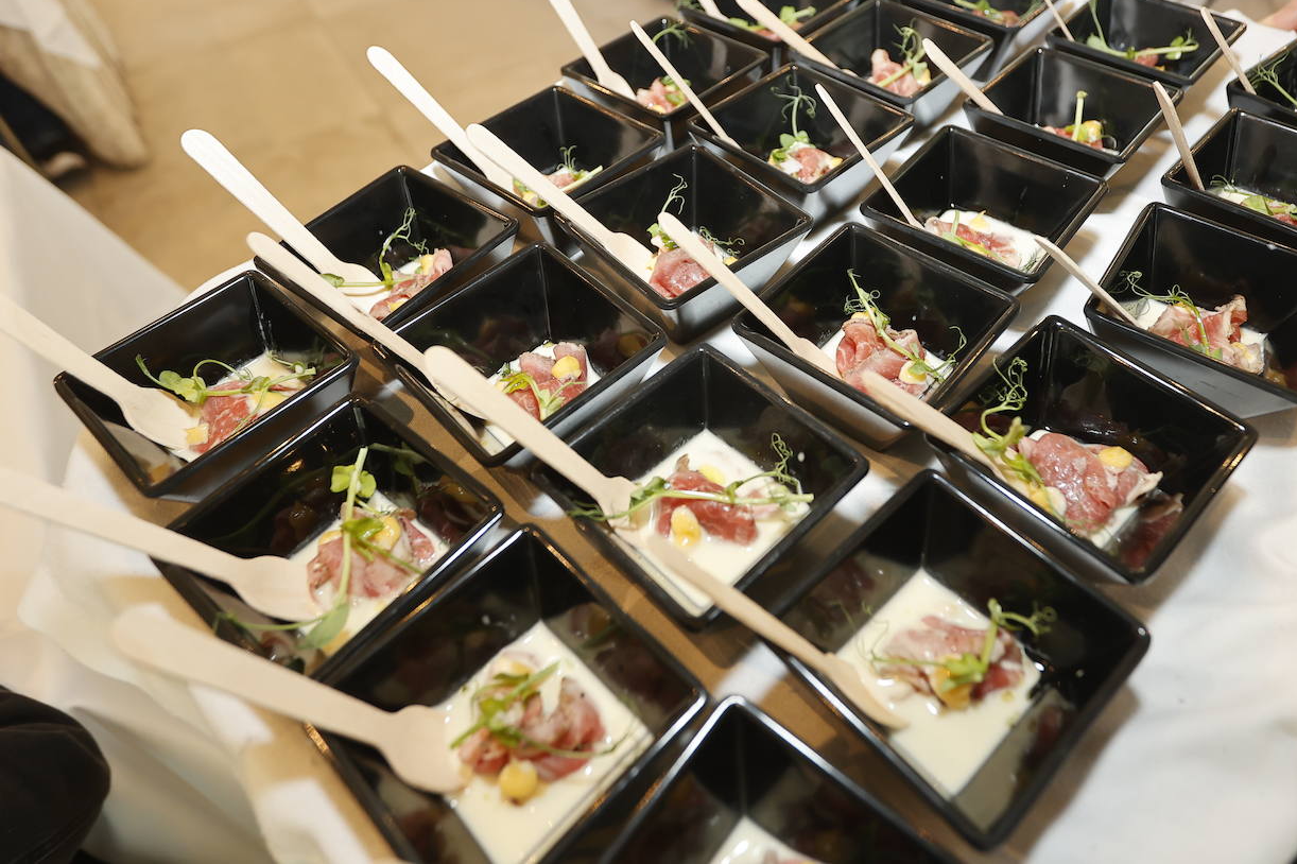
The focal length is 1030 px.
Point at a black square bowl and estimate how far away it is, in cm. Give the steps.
Pixel: (978, 582)
Endpoints: (872, 517), (1071, 750)
Size in the image = √((1071 - 872)² + (750 - 517)²) = 306 px
True size ≈ 7.5 cm
Depth = focal length × true size / size in the image = 1030 × 7.5 / 306 = 25.2 cm
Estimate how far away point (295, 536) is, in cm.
29.0
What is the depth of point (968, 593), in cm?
27.1
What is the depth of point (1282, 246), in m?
0.320
